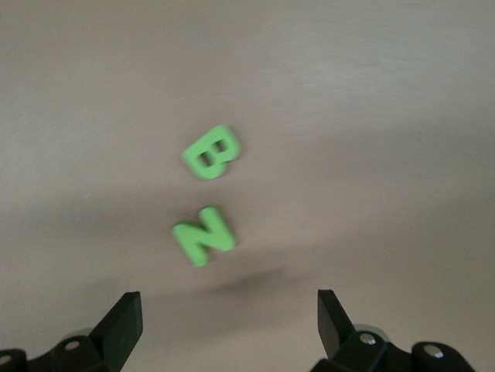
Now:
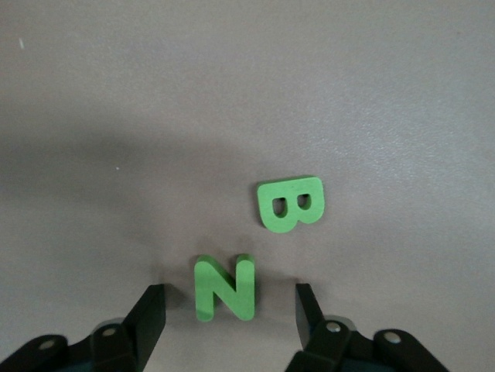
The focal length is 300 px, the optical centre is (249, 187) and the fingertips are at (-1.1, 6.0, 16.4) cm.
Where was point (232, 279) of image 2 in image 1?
[205, 226]
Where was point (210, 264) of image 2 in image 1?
[184, 225]
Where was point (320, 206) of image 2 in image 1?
[235, 142]
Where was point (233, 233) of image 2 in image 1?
[188, 196]
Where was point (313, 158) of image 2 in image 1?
[212, 113]
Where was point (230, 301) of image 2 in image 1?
[211, 242]
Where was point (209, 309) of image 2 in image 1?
[200, 255]
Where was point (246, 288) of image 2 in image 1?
[218, 227]
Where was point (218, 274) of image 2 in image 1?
[193, 229]
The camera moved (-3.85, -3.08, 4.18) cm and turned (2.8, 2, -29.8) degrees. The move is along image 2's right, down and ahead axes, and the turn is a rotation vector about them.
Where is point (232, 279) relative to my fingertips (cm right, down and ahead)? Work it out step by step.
Same point in image 1: (205, 226)
Lens distortion: small
Corrected for the turn = (205, 226) rotated by (-2.8, -2, 29.8) degrees = (177, 211)
Shift in y = 211 - 279 = -68 px
Pixels from centre = 211 - 187 = 24 px
Depth = (focal length * move down - pixels from centre * move ahead) / shift = (300 * (-3.08) - 24 * 4.18) / (-68) = (-924 - 100.32) / (-68) = -1024.32 / (-68) = 15.1 cm
Right of the camera = (x - centre x) * depth / focal length = (232 - 249) * 15.1 / 300 = -0.9 cm
Down from the camera = (y - centre y) * depth / focal length = (279 - 187) * 15.1 / 300 = 4.6 cm
From the fingertips = (right, down, depth) - fingertips = (-0.9, 4.6, 15.1) - (-1.1, 6.0, 16.4) = (0.2, -1.4, -1.3) cm
Between the fingers? maybe
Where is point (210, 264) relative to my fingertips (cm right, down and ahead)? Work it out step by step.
Same point in image 1: (184, 225)
Lens distortion: small
Corrected for the turn = (184, 225) rotated by (-2.8, -2, 29.8) degrees = (159, 199)
Shift in y = 199 - 264 = -65 px
Pixels from centre = 199 - 187 = 12 px
Depth = (focal length * move down - pixels from centre * move ahead) / shift = (300 * (-3.08) - 12 * 4.18) / (-65) = (-924 - 50.16) / (-65) = -974.16 / (-65) = 15.0 cm
Right of the camera = (x - centre x) * depth / focal length = (210 - 249) * 15.0 / 300 = -1.9 cm
Down from the camera = (y - centre y) * depth / focal length = (264 - 187) * 15.0 / 300 = 3.9 cm
From the fingertips = (right, down, depth) - fingertips = (-1.9, 3.9, 15.0) - (-1.1, 6.0, 16.4) = (-0.8, -2.1, -1.4) cm
Between the fingers? no
